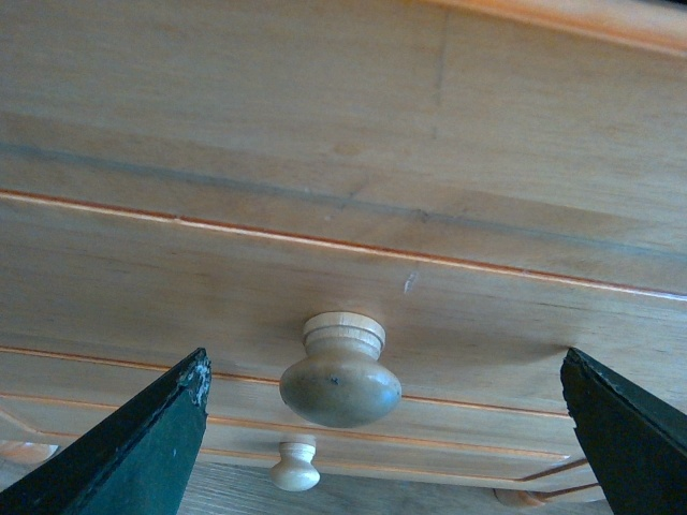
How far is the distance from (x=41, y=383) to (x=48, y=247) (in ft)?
0.313

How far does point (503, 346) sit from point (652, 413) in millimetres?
31

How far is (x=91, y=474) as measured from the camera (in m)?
0.061

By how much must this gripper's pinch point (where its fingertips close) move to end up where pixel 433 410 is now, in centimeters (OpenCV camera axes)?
(2.1, 2.6, 4.1)

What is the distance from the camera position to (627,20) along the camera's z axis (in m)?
0.044

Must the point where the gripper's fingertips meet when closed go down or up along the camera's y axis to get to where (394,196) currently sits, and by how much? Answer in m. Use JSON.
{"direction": "up", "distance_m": 0.032}

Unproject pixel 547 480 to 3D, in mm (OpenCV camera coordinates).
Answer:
(119, 127, 248)

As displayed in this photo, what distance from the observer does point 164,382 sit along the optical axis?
81mm

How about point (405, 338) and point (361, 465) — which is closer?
point (405, 338)

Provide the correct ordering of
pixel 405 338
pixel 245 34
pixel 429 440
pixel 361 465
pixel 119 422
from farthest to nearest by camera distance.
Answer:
pixel 361 465 > pixel 429 440 > pixel 405 338 > pixel 119 422 > pixel 245 34

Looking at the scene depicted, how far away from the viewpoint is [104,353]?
117 millimetres

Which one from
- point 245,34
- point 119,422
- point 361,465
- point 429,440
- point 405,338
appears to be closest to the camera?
point 245,34

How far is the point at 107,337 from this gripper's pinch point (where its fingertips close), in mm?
68

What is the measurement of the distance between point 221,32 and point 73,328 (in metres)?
0.089

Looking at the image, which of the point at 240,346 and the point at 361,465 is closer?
the point at 240,346

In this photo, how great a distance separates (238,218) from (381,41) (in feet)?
0.112

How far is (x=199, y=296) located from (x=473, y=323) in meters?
0.058

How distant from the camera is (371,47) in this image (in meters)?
0.047

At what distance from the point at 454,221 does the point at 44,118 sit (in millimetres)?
59

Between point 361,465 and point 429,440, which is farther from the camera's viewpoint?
point 361,465

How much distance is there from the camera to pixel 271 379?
0.126m

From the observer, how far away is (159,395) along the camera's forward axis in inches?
3.08

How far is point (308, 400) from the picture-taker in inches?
3.28

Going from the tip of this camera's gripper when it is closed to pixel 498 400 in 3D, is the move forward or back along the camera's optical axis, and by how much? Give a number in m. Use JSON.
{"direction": "forward", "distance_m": 0.030}

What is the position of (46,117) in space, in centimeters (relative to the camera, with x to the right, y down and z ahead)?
(-3.9, -1.9, 5.5)

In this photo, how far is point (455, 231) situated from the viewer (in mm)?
68

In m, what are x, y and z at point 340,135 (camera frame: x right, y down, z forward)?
(0.000, -0.016, 0.055)
